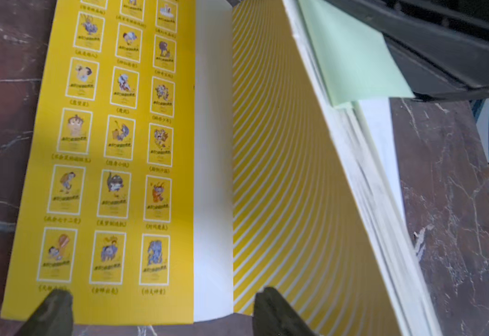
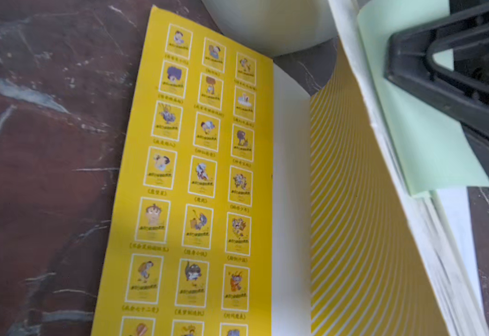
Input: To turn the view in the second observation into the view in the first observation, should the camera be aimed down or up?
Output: down
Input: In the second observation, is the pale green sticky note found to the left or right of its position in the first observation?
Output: right
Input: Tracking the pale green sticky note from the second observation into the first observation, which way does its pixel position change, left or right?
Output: left
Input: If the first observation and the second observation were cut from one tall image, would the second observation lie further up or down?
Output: up
